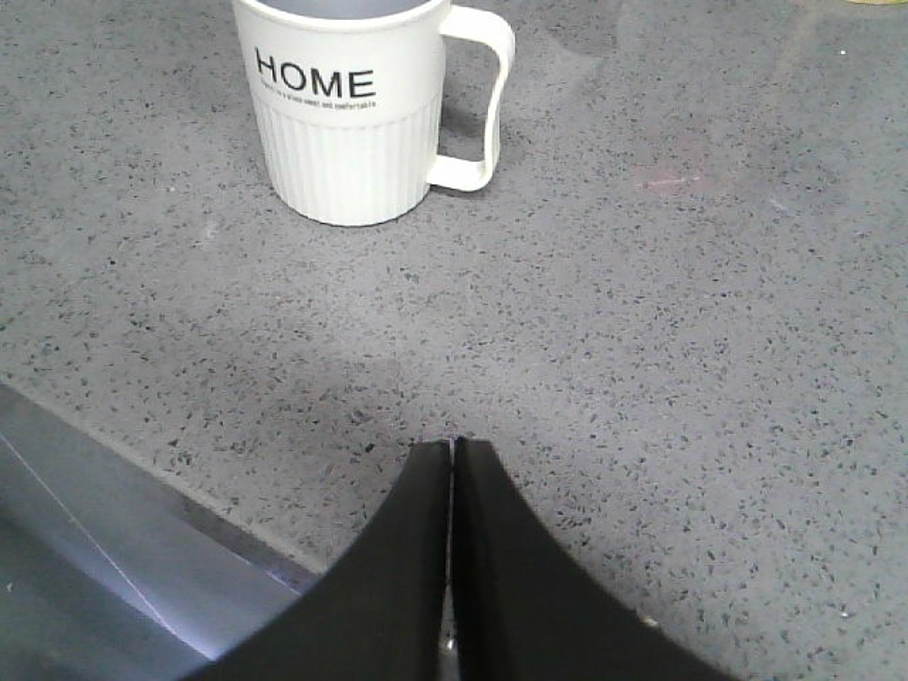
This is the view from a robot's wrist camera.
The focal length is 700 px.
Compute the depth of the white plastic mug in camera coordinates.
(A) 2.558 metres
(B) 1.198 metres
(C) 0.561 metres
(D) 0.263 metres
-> (D) 0.263 metres
